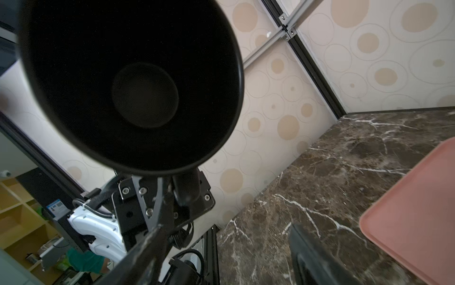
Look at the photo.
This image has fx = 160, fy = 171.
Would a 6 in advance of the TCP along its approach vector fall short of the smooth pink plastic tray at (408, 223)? no
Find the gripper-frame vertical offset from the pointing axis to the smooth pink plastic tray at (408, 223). 5.9 in down
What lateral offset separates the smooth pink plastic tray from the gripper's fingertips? 12.2 in to the right
